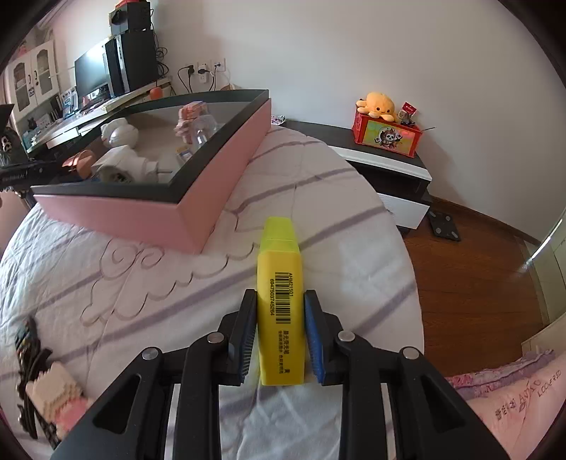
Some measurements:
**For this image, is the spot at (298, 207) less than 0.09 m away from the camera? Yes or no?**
No

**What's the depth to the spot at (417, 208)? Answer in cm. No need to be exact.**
Roughly 94 cm

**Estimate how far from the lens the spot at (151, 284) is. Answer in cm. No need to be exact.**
Roughly 13 cm

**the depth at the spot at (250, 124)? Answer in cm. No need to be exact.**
Roughly 20 cm

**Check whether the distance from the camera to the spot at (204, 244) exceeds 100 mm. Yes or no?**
Yes

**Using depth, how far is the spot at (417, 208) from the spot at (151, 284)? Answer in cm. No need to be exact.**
Roughly 115 cm

